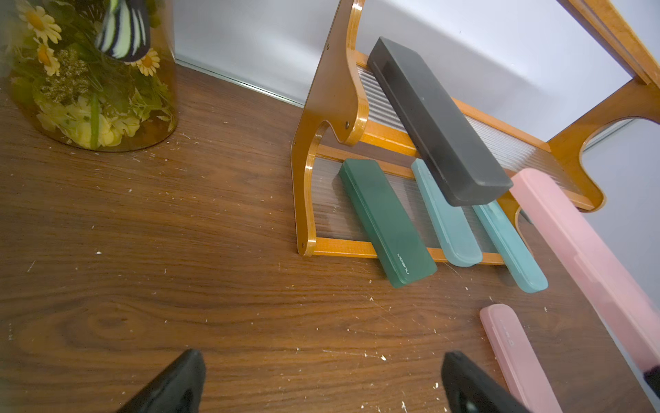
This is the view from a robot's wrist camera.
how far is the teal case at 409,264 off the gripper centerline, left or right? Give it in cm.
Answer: Right 10.3 cm.
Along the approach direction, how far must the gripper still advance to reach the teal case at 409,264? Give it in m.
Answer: 0.184 m.
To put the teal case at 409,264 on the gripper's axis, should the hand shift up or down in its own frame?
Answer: Down.
